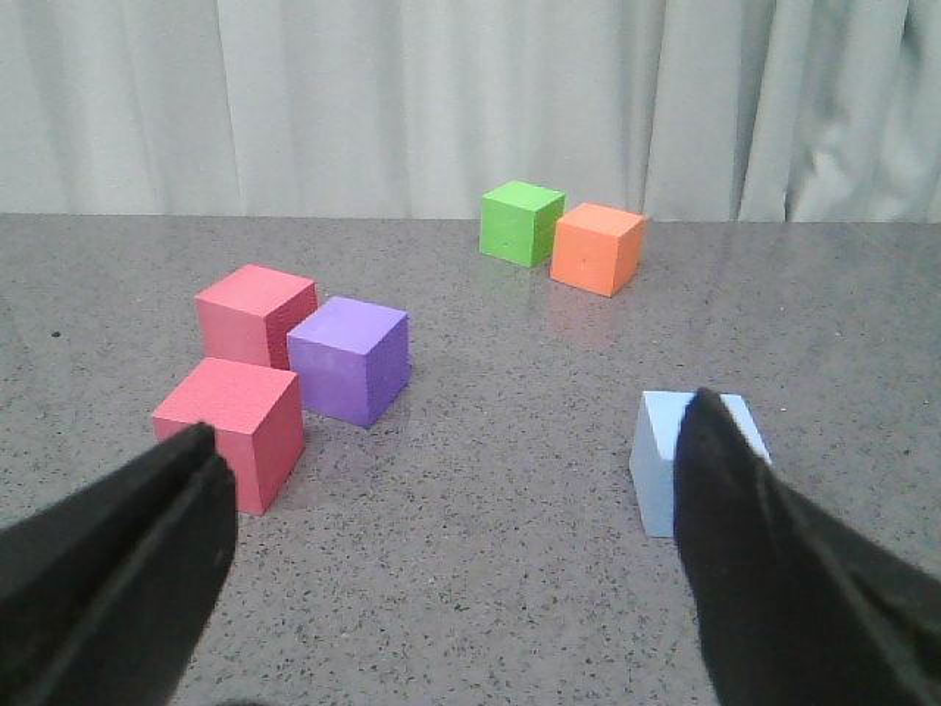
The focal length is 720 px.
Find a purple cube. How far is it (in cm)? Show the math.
Pixel: (350, 358)
Endpoints: (335, 416), (360, 301)
Apparent span = √((360 − 335)² + (416 − 301)²) = 118 px
Physical span ≈ 8.1 cm
Depth = focal length × physical span / apparent span = 720 × 8.1 / 118 = 49.4 cm
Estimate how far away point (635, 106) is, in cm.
75.1
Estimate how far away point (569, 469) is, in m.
0.46
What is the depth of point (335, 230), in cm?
76.6
